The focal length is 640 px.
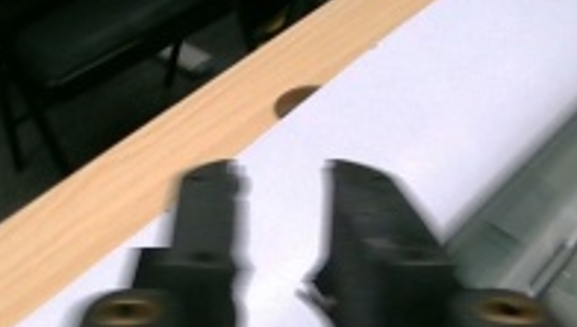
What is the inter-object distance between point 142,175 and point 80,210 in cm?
4.9

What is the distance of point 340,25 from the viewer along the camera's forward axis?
0.559 metres

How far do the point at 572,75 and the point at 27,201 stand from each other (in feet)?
3.935

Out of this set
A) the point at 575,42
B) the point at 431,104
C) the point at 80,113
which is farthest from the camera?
the point at 80,113

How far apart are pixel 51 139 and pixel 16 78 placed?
0.371 feet

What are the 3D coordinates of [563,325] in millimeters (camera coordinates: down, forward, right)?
(18, 72, 30)

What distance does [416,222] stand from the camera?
9.2 centimetres

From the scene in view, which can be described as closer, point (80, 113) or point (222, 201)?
point (222, 201)

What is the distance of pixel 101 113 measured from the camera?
157.5cm

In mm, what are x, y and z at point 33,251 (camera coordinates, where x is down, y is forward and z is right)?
(56, 392, -162)

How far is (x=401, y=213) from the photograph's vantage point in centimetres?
9.4

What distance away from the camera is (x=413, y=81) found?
448 millimetres

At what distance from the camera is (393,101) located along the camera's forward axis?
434 millimetres

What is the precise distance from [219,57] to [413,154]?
4.450ft

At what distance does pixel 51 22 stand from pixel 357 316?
1.056 m

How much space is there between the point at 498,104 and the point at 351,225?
358mm

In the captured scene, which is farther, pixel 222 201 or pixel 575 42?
pixel 575 42

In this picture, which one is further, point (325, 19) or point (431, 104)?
point (325, 19)

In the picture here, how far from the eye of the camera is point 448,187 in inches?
14.74

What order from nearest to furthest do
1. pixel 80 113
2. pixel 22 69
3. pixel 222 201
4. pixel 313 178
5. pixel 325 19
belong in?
pixel 222 201 → pixel 313 178 → pixel 325 19 → pixel 22 69 → pixel 80 113

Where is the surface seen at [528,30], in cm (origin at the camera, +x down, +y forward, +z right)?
(-9.5, 48.4, 17.2)

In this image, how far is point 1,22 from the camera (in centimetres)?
103.8

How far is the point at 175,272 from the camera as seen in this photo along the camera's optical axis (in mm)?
81
